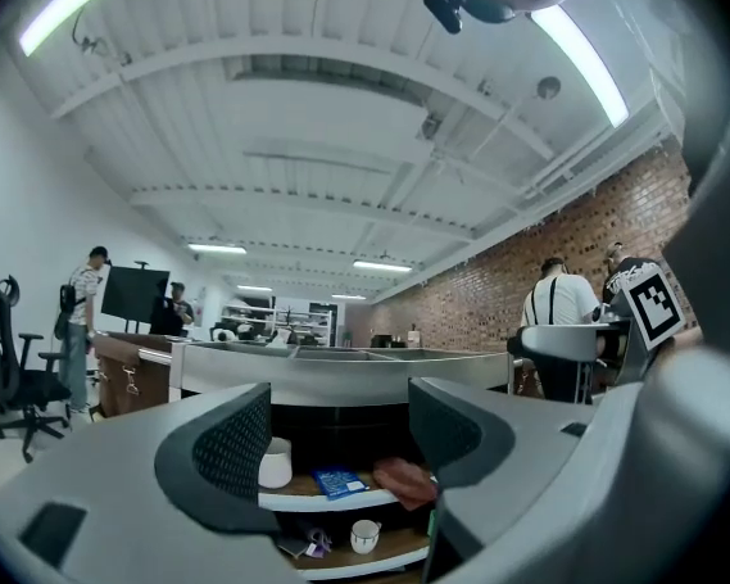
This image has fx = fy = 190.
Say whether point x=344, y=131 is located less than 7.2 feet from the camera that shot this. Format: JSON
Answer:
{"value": true}
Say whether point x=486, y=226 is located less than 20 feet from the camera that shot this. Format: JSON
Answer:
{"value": true}
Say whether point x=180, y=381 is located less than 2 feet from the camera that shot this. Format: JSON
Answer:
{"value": true}
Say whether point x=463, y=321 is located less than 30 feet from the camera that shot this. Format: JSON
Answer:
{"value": true}
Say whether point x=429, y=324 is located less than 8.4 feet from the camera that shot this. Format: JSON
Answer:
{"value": false}
